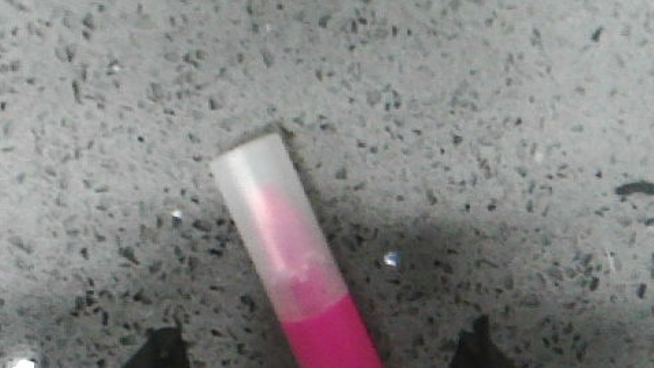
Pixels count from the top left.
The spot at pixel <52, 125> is 0 centimetres above the floor.
